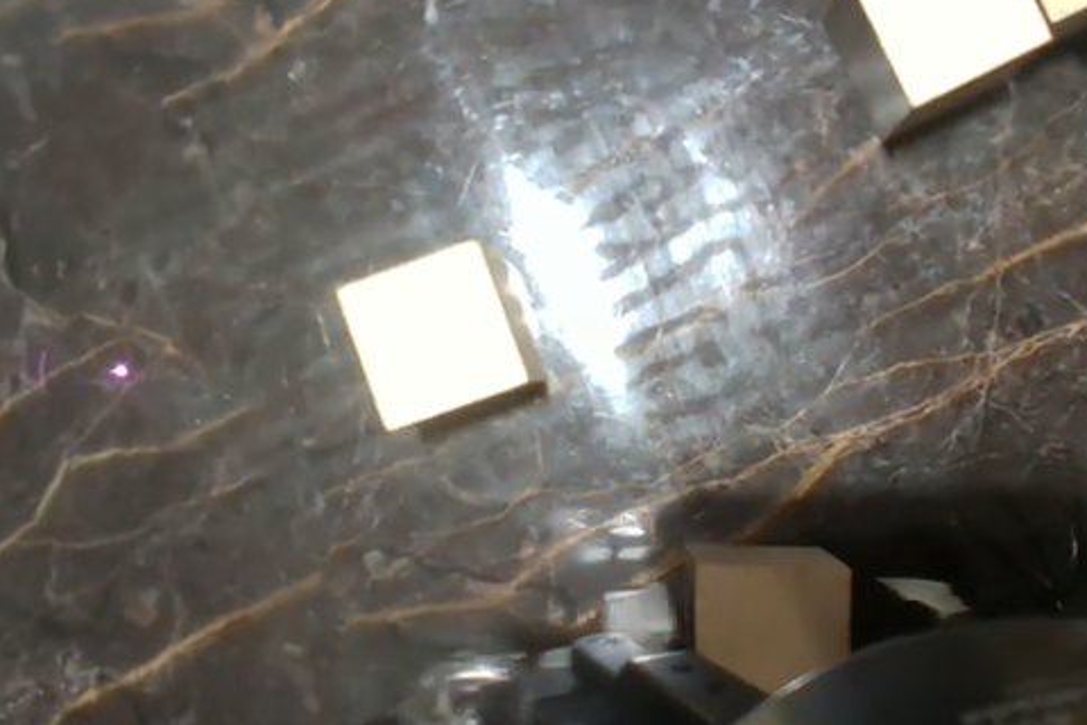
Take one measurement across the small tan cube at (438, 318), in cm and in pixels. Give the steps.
Real size ≈ 3.0 cm
Opposite edges: (417, 258), (469, 403)
Size in the image = √((469 - 417)² + (403 - 258)²) = 154 px
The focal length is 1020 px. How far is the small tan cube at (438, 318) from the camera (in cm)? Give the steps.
Distance from the camera = focal length · real size / size in the image = 1020 · 3.0 / 154 = 19.9 cm
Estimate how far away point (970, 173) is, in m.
0.224
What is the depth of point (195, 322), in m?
0.231
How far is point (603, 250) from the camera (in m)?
0.227
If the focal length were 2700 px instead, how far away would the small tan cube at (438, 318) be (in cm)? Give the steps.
Distance from the camera = focal length · real size / size in the image = 2700 · 3.0 / 154 = 52.6 cm
